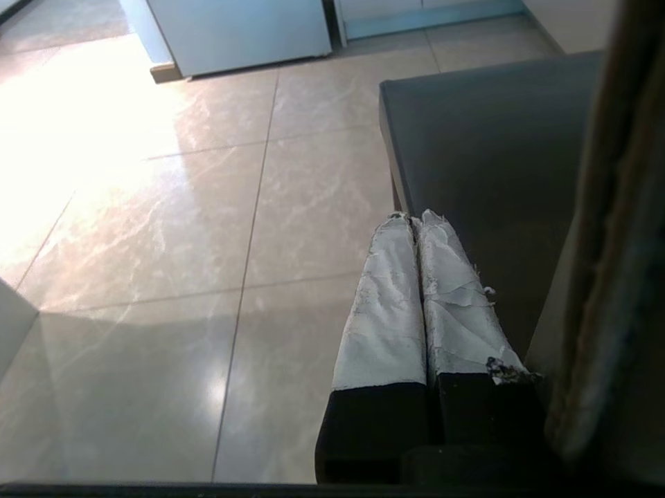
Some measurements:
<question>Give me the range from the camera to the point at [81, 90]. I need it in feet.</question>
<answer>7.0 feet</answer>
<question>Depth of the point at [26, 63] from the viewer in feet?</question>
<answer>8.3 feet</answer>
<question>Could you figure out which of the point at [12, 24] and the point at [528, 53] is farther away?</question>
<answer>The point at [12, 24]</answer>
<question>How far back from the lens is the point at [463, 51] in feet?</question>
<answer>5.8 feet</answer>
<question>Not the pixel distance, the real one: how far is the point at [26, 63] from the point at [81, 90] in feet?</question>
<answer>2.2 feet</answer>
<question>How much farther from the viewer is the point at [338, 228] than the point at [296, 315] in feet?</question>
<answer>0.6 feet</answer>
